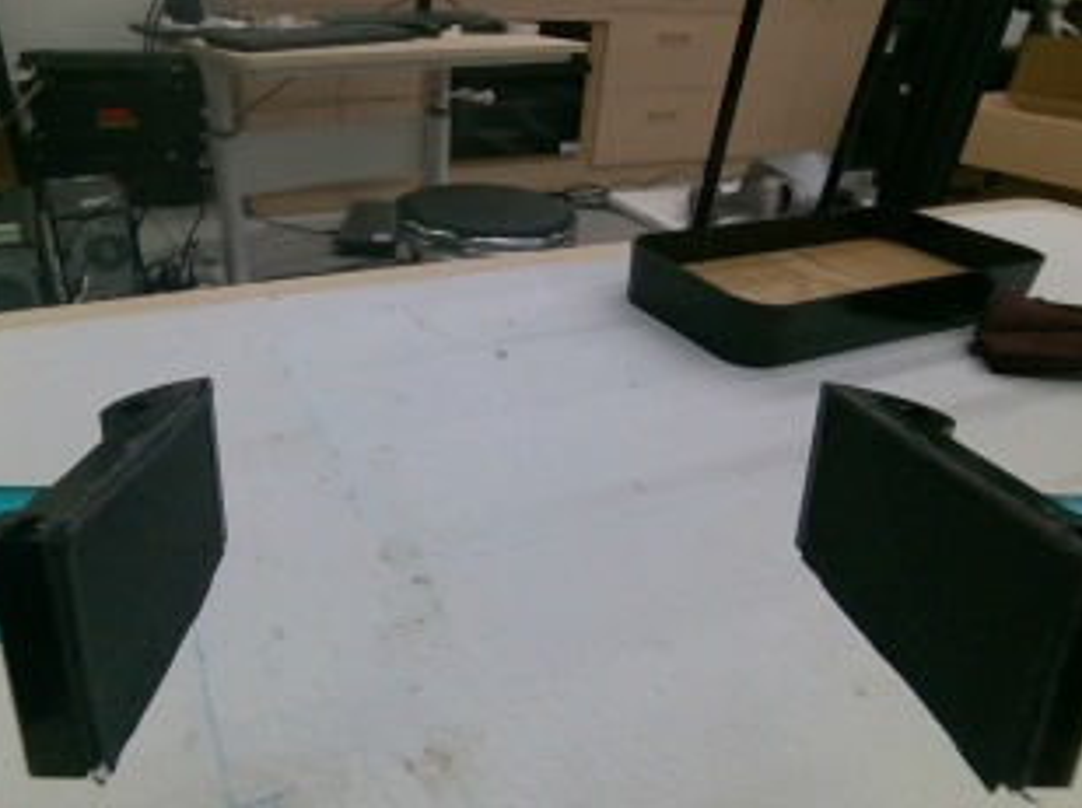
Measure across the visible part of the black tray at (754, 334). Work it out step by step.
Physical size ≈ 19.6 cm
Edge pixels: (644, 307), (1040, 262)
Size in the image = √((1040 - 644)² + (307 - 262)²) = 399 px
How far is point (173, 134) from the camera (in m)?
2.397
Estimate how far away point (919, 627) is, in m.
0.078
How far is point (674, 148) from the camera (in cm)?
286.3
